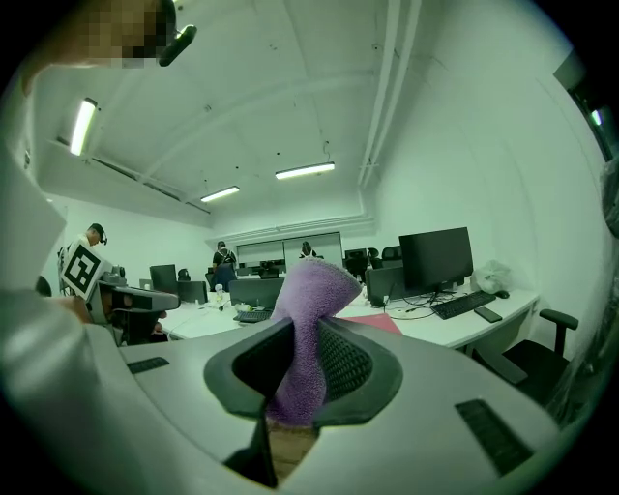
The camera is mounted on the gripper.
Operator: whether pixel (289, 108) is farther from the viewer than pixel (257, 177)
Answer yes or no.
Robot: no
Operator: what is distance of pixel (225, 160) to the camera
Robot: about 2.78 metres
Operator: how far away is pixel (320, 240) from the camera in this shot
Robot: about 4.33 metres
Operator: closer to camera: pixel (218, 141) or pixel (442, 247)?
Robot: pixel (442, 247)
